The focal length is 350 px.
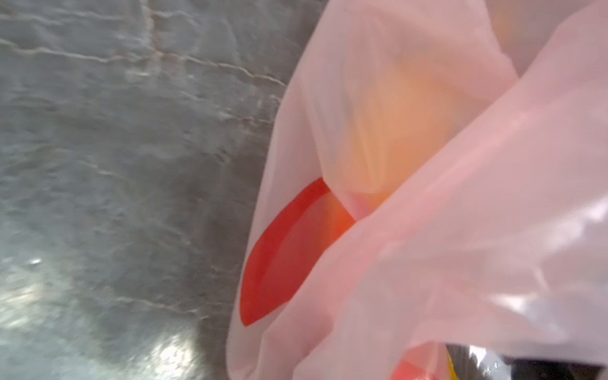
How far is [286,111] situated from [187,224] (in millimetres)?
44

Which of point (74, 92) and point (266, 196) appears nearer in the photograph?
point (74, 92)

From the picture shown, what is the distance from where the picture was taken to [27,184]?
0.313 ft

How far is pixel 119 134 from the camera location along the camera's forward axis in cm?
9.9

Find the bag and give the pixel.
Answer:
(531, 203)

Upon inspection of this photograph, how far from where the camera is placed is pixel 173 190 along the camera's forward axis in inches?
4.18

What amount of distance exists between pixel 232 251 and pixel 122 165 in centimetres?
4.0

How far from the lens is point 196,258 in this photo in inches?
4.41

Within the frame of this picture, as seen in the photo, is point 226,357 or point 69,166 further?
point 226,357

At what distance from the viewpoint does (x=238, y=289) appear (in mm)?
118

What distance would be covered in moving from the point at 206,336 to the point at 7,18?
0.317 feet

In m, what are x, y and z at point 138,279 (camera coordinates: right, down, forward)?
(-0.048, 0.024, 0.108)

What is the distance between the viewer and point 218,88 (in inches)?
4.11

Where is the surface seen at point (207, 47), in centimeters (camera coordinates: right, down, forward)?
(-2.7, -3.8, 10.1)

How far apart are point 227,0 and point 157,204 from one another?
0.06 meters

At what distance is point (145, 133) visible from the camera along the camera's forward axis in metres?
0.10

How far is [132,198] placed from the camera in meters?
0.10

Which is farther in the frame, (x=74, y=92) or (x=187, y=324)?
(x=187, y=324)
